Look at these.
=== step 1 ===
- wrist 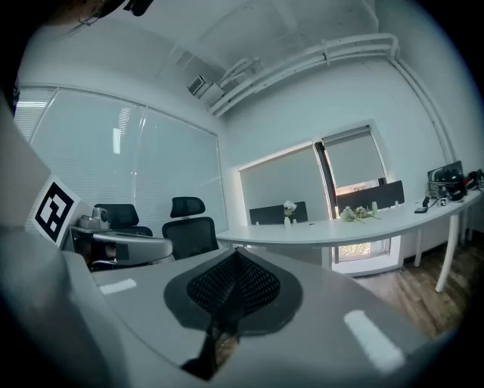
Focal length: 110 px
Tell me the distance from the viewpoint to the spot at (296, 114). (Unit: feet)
4.3 ft
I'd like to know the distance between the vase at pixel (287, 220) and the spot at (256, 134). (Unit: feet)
4.4 ft
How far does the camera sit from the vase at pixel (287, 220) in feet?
3.7 ft
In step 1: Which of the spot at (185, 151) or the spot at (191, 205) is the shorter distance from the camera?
The spot at (191, 205)
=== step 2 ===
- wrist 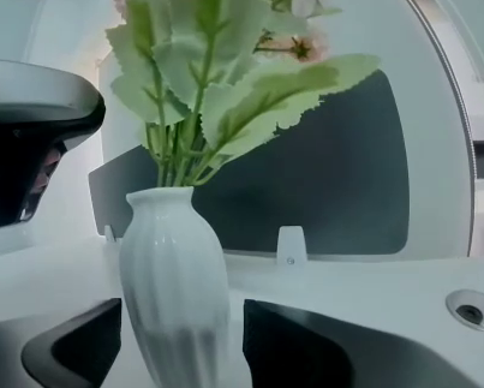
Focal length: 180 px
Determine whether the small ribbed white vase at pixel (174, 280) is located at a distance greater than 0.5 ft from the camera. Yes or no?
No
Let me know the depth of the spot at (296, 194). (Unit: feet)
0.8 ft
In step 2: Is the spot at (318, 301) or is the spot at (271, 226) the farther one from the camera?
The spot at (271, 226)
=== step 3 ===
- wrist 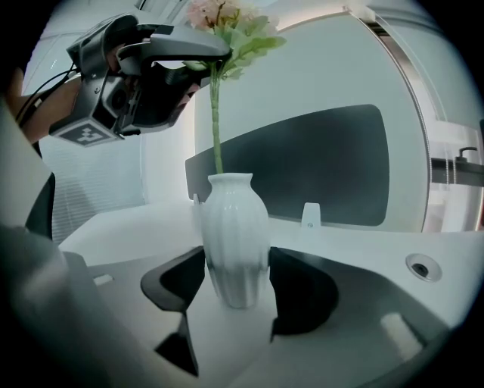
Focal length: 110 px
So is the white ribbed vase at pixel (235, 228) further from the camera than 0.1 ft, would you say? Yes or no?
Yes
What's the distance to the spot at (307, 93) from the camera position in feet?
1.0 ft
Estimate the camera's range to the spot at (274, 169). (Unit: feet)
0.9 ft
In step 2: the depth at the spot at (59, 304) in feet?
0.4 ft
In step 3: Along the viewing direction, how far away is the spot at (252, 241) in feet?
0.3 ft
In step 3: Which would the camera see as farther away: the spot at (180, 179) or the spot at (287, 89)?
The spot at (180, 179)
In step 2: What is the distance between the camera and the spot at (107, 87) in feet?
2.2 ft
